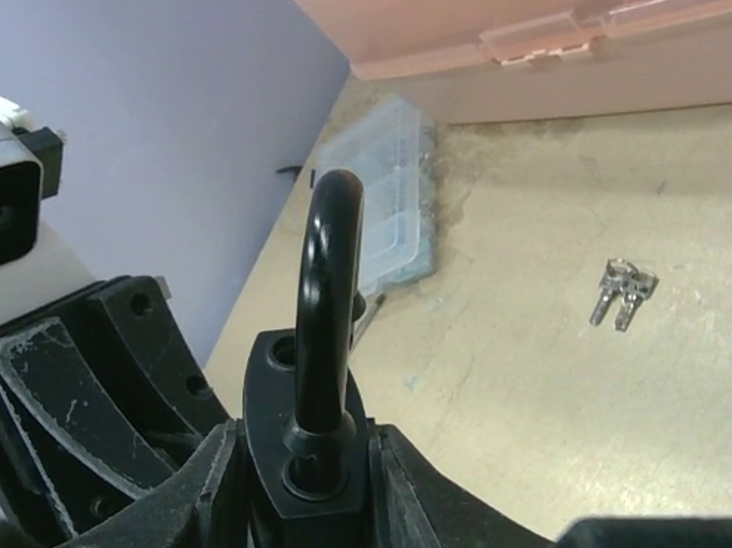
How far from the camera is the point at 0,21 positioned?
63.2cm

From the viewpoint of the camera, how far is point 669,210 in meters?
0.439

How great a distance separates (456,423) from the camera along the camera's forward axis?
0.482m

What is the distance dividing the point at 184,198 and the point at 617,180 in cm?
50.0

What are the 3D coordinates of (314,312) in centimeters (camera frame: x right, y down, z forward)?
(-0.8, 0.6, 10.0)

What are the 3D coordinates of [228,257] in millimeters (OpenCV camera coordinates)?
(-178, -20, 820)

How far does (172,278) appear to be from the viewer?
2.561 feet

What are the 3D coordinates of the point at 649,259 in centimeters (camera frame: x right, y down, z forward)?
(18.4, -0.9, 43.2)

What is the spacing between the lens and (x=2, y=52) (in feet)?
2.091

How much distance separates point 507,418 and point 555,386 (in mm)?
41

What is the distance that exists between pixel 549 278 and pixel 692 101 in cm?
14.8

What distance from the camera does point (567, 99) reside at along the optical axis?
49.8cm

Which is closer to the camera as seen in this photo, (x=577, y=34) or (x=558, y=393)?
(x=577, y=34)

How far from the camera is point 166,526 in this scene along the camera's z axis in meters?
0.076

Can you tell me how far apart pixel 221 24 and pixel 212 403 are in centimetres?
67.1

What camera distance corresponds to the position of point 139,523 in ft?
0.255

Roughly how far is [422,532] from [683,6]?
0.365 meters

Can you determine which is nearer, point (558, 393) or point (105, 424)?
point (105, 424)

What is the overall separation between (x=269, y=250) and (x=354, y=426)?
0.693m

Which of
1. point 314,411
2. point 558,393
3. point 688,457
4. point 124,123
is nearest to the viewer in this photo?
point 314,411

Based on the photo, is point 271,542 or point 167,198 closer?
point 271,542

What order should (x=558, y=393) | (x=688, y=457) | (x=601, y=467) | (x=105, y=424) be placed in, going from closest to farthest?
(x=105, y=424) → (x=688, y=457) → (x=601, y=467) → (x=558, y=393)

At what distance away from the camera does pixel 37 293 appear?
19.9cm
